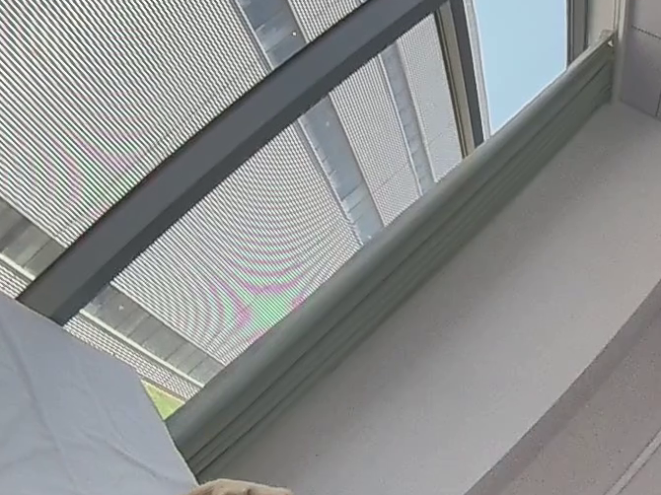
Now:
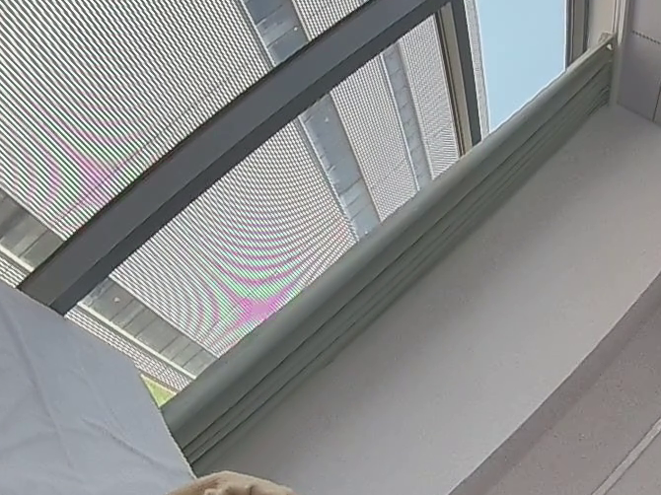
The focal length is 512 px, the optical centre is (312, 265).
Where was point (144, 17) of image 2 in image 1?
[139, 21]
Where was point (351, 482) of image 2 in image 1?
[360, 489]
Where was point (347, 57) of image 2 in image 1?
[346, 59]
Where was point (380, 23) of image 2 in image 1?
[378, 23]
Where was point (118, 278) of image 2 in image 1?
[121, 286]
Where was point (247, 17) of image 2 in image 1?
[245, 22]
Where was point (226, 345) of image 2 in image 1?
[232, 352]
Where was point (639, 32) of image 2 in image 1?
[640, 27]
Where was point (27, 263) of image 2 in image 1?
[30, 273]
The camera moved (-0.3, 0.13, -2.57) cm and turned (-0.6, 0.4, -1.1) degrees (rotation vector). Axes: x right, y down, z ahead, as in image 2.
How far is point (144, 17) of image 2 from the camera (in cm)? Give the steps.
Same point in image 1: (139, 21)
Lens distortion: too large to triangulate
Estimated depth ≈ 114.6 cm
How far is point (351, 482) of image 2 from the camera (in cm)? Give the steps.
Same point in image 1: (360, 489)
Lens distortion: too large to triangulate
Estimated depth ≈ 192.6 cm
